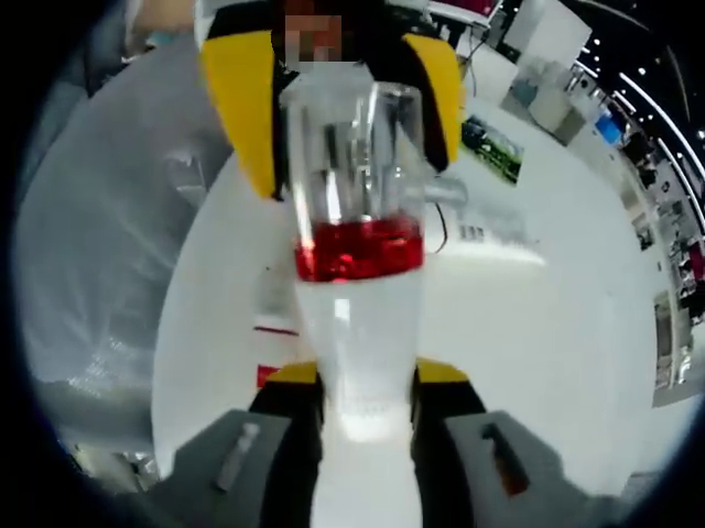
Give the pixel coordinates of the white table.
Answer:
[573,330]

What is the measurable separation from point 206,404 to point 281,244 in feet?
0.47

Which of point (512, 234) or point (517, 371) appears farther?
point (512, 234)

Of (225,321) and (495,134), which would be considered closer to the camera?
(225,321)

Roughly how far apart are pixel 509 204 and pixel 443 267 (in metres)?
0.15

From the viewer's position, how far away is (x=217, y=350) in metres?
0.13

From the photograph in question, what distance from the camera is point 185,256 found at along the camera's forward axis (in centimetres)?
15.8

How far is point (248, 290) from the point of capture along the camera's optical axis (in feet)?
0.52

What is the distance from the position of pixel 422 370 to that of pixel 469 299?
0.11 m

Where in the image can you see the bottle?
[358, 319]

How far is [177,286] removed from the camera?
14.6 cm

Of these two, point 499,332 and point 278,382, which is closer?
point 278,382

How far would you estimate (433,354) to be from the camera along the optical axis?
158mm

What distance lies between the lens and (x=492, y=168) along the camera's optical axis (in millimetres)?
265

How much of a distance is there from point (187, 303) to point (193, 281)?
0.063 feet

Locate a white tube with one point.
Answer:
(497,224)

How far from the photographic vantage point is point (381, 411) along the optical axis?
0.08 m

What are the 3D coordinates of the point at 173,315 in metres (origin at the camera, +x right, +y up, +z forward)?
(-0.157, -0.046, 0.136)

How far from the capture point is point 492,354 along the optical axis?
0.535 feet

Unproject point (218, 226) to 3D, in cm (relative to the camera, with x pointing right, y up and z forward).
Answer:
(-13.0, 2.9, 17.4)
